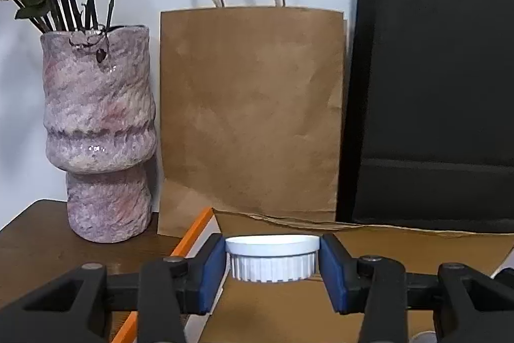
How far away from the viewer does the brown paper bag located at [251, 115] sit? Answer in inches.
Roughly 15.5 inches from the viewpoint.
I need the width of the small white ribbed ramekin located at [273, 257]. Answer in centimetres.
1.7 centimetres wide.
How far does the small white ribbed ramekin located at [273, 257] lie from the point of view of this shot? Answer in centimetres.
13.1 centimetres, roughly.
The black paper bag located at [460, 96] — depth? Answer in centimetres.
That's 33.4 centimetres.
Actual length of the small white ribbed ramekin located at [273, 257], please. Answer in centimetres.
It measures roughly 3.2 centimetres.
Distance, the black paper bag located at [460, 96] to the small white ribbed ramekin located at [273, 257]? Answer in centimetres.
It's about 28.9 centimetres.
